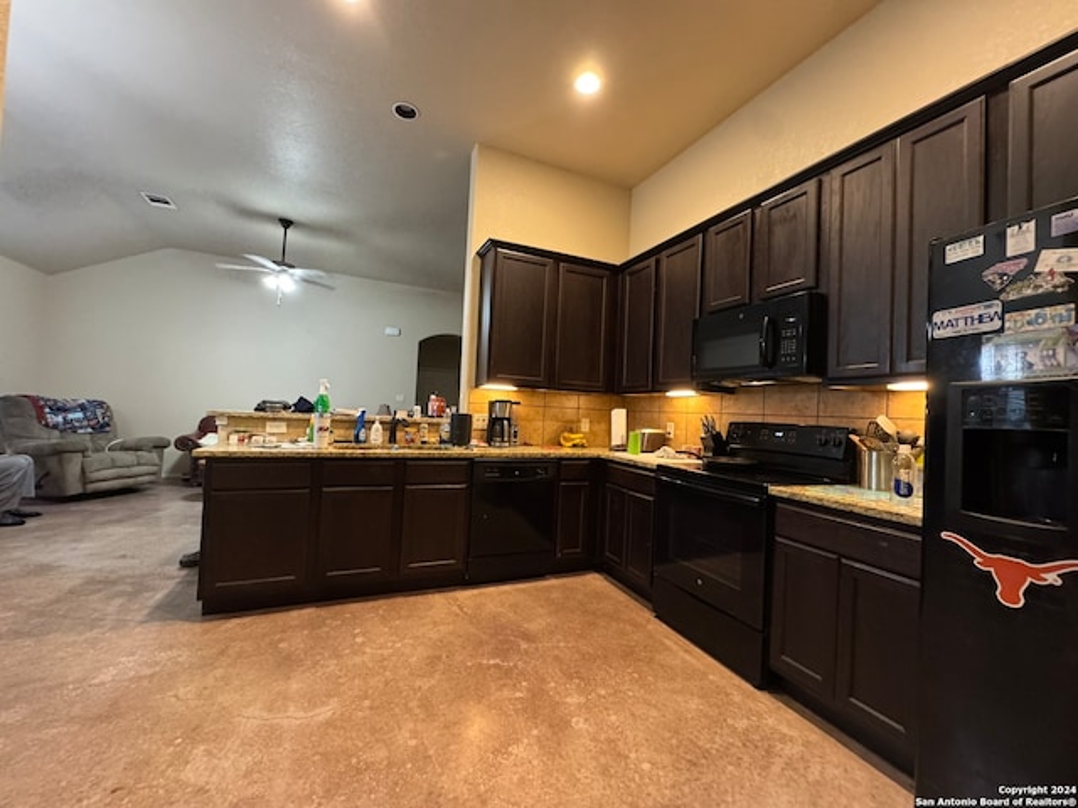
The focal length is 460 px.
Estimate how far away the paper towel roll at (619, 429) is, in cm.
378.7
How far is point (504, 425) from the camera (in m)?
3.502
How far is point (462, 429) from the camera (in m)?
3.346
